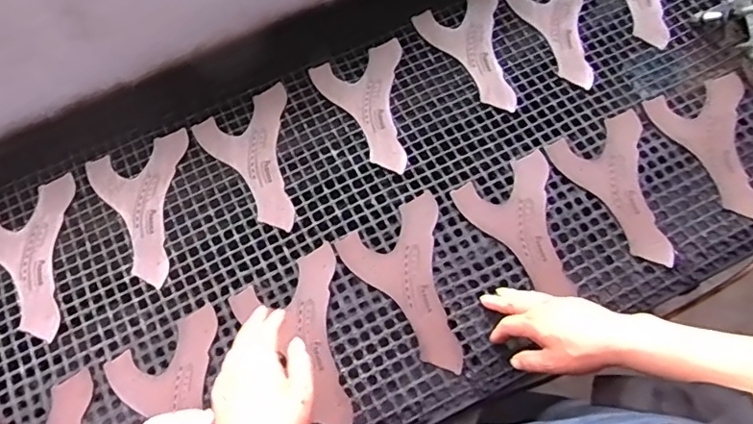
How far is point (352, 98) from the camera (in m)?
0.80
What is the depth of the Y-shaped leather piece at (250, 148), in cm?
78.0
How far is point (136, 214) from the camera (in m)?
0.75
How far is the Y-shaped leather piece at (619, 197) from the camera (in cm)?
74.3
